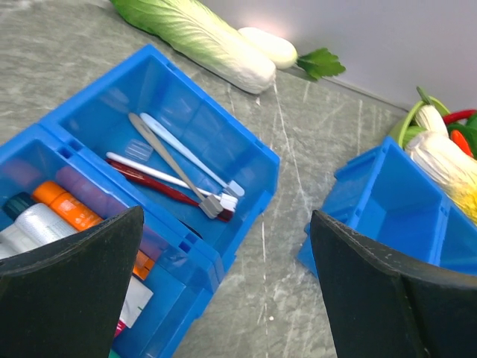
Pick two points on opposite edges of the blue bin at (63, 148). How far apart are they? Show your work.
Physical span ~ 24.2 cm
Edges: (73, 96), (219, 284)
Span in the image = sqrt((219 - 73)**2 + (284 - 96)**2) = 238 px
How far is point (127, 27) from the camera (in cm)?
45.8
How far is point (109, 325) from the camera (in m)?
0.112
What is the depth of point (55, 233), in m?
0.291
